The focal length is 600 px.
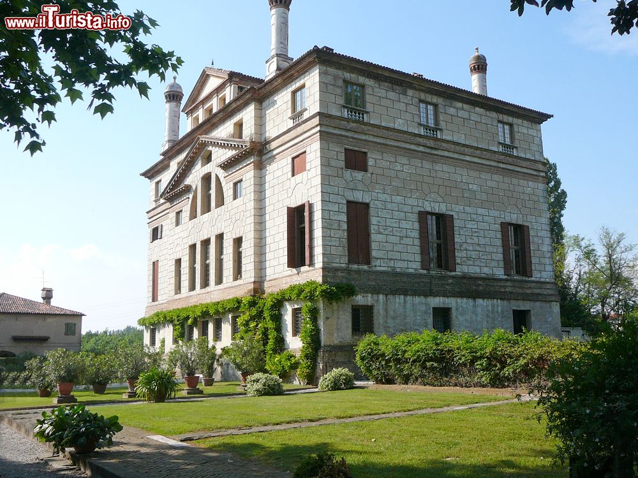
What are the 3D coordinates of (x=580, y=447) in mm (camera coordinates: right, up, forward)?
(2706, -2152, 6195)

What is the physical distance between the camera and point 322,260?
2536cm

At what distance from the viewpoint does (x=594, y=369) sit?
247 inches

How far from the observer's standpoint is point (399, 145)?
2864 centimetres

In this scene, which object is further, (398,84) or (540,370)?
(398,84)

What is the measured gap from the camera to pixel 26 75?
973 centimetres

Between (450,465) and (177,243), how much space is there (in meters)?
33.0

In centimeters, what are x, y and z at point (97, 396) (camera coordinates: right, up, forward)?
(-841, -601, 2281)

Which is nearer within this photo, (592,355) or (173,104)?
(592,355)

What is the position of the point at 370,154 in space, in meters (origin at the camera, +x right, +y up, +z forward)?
(2.37, 3.91, 27.72)

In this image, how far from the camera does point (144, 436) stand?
461 inches

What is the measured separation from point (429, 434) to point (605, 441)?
16.0 feet

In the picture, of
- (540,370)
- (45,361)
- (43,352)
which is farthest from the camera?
(43,352)

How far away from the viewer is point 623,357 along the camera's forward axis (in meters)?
6.34

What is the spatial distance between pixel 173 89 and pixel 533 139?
85.3 feet

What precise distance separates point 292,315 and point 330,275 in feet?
10.2

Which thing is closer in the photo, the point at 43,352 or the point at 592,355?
the point at 592,355

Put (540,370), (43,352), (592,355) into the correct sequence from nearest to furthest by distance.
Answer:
(592,355) → (540,370) → (43,352)

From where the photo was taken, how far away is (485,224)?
1212 inches

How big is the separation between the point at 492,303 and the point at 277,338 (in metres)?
11.0

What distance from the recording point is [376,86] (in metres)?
28.5

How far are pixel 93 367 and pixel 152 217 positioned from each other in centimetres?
2264

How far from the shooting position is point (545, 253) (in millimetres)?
32812
